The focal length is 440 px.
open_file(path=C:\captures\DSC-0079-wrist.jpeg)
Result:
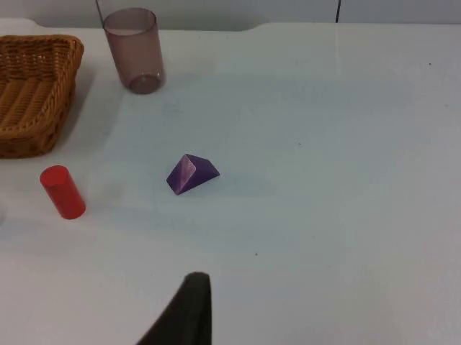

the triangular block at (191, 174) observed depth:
483 millimetres
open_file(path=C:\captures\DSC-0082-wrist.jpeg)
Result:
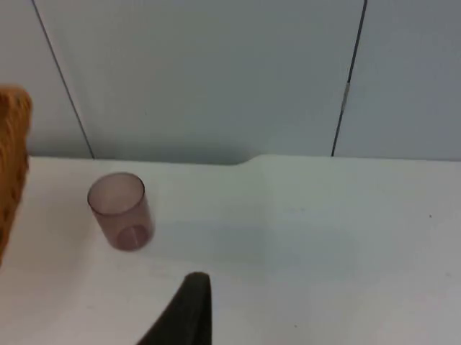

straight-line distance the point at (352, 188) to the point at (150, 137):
331 millimetres
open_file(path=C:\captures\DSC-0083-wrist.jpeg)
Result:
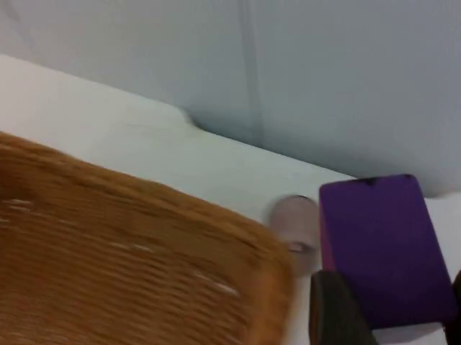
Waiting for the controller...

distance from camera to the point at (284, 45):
528 millimetres
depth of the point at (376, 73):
502 millimetres
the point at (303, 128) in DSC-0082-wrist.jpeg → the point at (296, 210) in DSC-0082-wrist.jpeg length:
133 millimetres
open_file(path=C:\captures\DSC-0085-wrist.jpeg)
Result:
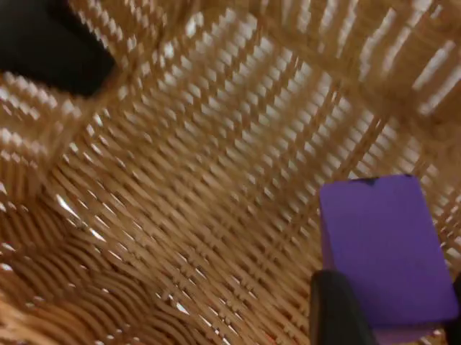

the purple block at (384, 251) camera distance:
125 millimetres
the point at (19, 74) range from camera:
176 millimetres
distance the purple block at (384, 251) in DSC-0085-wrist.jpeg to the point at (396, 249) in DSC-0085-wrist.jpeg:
3 millimetres
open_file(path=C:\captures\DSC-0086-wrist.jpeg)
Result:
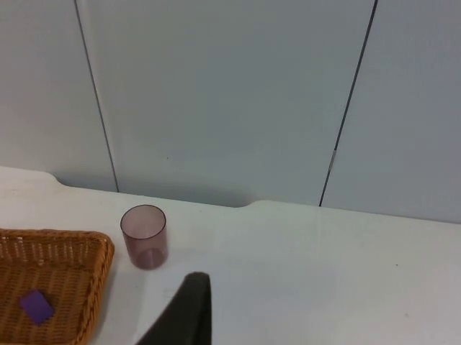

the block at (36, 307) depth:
633 millimetres
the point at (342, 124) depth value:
694 millimetres
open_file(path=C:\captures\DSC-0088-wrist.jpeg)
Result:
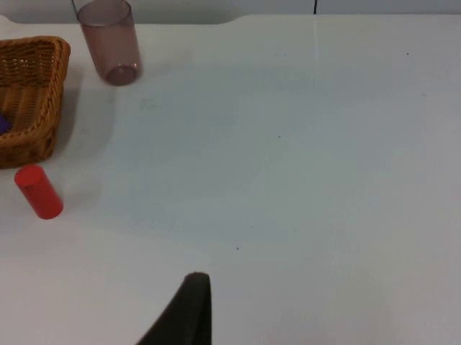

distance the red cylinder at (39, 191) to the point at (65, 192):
54 millimetres
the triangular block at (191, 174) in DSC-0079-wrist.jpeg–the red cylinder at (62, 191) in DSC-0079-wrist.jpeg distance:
133 millimetres
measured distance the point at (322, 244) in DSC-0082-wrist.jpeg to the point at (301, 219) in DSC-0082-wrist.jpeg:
50 millimetres
